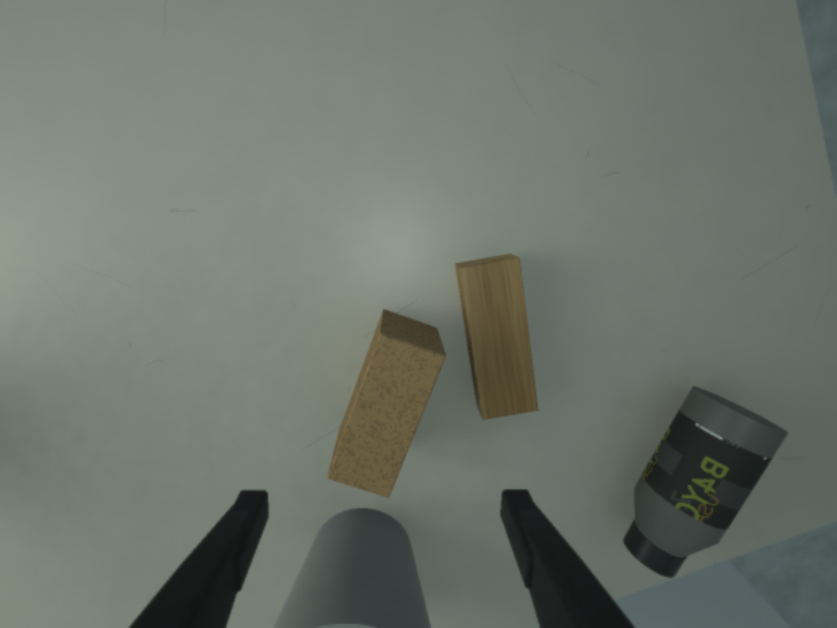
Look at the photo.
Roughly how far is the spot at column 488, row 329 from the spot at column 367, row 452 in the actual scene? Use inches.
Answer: 3.4
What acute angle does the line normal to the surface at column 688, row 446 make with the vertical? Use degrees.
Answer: 68
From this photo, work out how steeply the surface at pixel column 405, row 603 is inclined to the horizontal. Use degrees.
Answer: 82
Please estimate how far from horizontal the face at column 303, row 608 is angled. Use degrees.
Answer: 81
